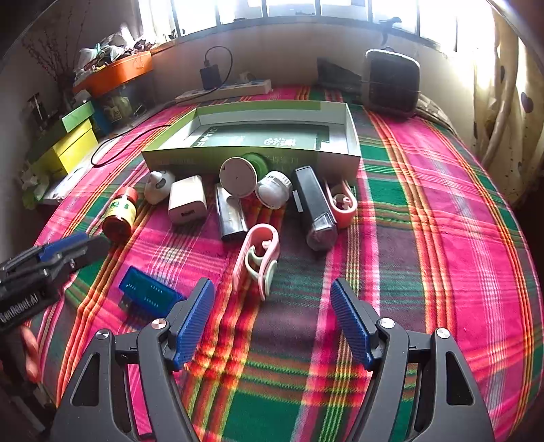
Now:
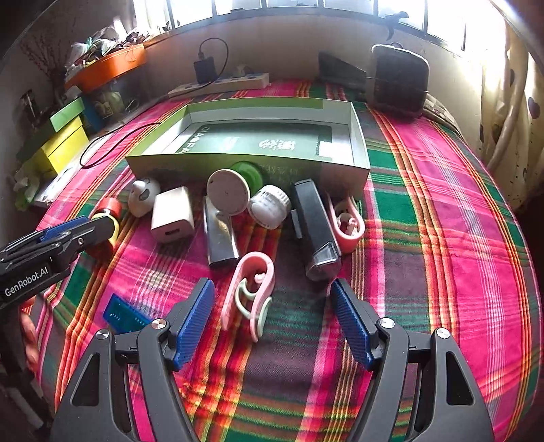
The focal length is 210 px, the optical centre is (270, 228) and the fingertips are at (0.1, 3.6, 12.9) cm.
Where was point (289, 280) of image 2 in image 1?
[292, 249]
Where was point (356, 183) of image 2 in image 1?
[349, 168]
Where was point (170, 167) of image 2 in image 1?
[184, 161]
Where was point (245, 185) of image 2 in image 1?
[253, 169]
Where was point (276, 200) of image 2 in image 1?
[279, 182]
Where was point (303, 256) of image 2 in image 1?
[304, 227]
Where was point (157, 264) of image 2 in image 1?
[172, 242]
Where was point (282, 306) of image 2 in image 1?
[286, 271]
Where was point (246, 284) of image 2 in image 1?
[254, 250]
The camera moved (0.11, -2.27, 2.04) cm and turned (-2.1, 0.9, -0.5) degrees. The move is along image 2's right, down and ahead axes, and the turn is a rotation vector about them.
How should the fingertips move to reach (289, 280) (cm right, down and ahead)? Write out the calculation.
Same point in image 1: (292, 249)
Lens distortion: small
Without the rotation = (292, 249) rotated by (2.1, -0.9, 0.5) degrees = (288, 241)
Disparity in y = 241 - 280 = -39 px
Pixels from centre = 241 - 228 = 13 px
Depth = (focal length * move down - pixels from centre * move ahead) / disparity = (210 * (-2.27) - 13 * 2.04) / (-39) = (-476.7 - 26.52) / (-39) = -503.22 / (-39) = 12.9 cm
Right of the camera = (x - centre x) * depth / focal length = (289 - 270) * 12.9 / 210 = 1.2 cm
Down from the camera = (y - centre y) * depth / focal length = (280 - 228) * 12.9 / 210 = 3.2 cm
From the fingertips = (right, down, depth) - fingertips = (1.2, 3.2, 12.9) - (0.1, 3.6, 12.9) = (1.1, -0.4, 0.0) cm
Would the fingertips close on that exact spot? yes
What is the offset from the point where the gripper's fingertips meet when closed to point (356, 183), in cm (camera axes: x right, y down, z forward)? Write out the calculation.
Same point in image 1: (349, 168)
Lens distortion: small
Without the rotation = (349, 168) rotated by (2.1, -0.9, 0.5) degrees = (347, 161)
Disparity in y = 161 - 183 = -22 px
Pixels from centre = 161 - 228 = -67 px
Depth = (focal length * move down - pixels from centre * move ahead) / disparity = (210 * (-2.27) - (-67) * 2.04) / (-22) = (-476.7 - (-136.68)) / (-22) = -340.02 / (-22) = 15.5 cm
Right of the camera ~ 6.9 cm
Down from the camera ~ -3.6 cm
From the fingertips = (right, down, depth) - fingertips = (6.9, -3.6, 15.5) - (0.1, 3.6, 12.9) = (6.8, -7.2, 2.6) cm
Would the fingertips close on that exact spot? no
